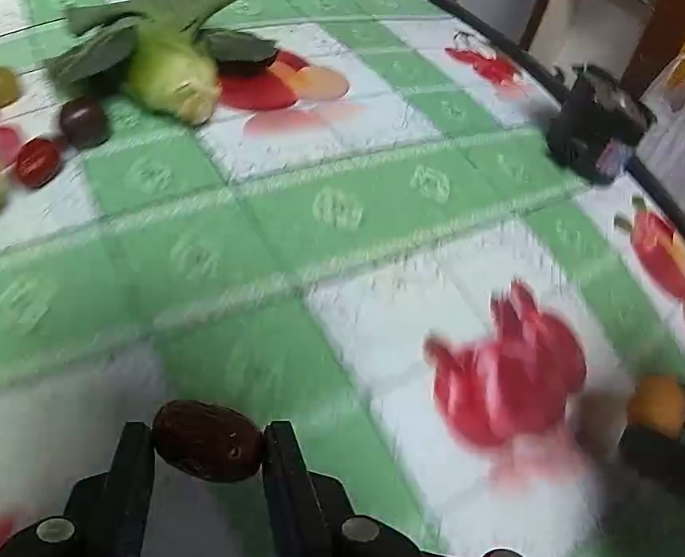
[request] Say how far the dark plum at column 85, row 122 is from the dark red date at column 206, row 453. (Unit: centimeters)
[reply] 16.4 centimetres
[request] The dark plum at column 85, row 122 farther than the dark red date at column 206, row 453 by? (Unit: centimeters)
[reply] 8.6 centimetres
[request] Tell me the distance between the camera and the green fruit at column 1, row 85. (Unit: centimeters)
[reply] 20.0 centimetres
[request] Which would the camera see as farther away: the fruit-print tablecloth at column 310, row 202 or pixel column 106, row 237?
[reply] the fruit-print tablecloth at column 310, row 202
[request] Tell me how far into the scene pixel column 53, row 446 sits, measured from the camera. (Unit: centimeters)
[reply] 12.6 centimetres
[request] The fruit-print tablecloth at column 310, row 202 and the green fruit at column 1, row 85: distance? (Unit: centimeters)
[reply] 17.6 centimetres
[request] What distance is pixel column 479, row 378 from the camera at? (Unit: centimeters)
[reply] 18.5 centimetres
